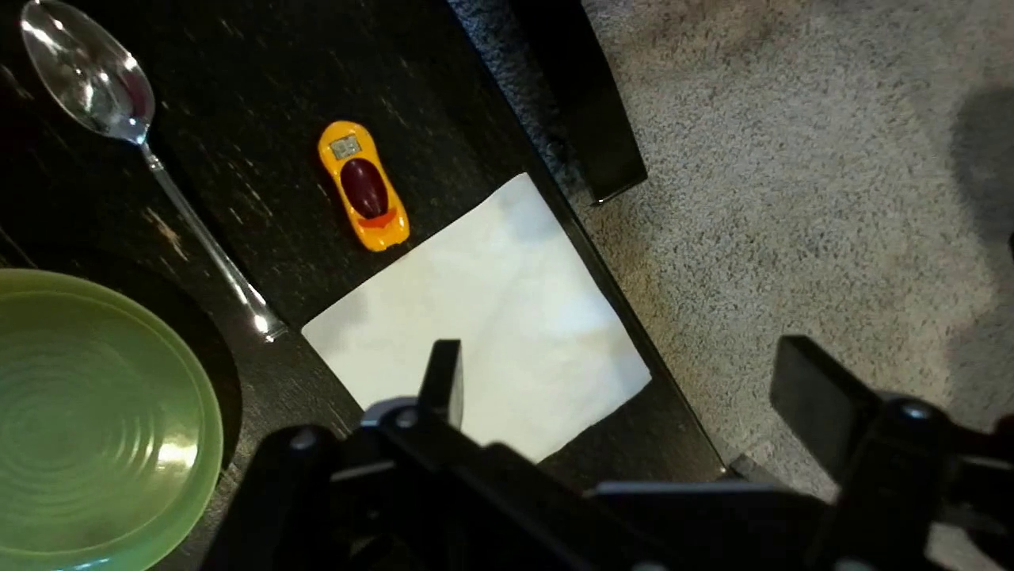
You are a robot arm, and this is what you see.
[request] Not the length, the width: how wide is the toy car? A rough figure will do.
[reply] Around 27 mm across.
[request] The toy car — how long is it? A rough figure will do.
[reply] 74 mm or so.
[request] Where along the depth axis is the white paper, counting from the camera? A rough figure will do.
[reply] 366 mm.
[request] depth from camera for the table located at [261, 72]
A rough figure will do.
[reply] About 316 mm.
